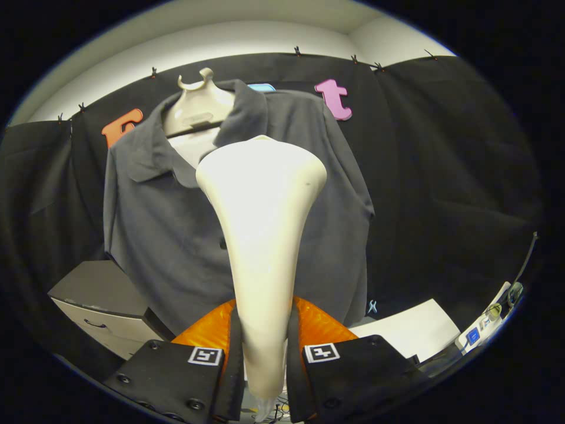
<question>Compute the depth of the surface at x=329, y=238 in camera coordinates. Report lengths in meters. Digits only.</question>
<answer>0.295</answer>
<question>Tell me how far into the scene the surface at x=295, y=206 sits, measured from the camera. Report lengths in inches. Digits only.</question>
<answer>4.4</answer>
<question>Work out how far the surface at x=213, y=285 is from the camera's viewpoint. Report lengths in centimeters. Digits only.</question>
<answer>29.0</answer>
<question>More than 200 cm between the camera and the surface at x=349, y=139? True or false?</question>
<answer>false</answer>
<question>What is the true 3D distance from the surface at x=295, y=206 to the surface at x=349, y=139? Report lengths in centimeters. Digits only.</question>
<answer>103.4</answer>
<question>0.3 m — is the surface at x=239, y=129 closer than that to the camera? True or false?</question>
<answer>true</answer>
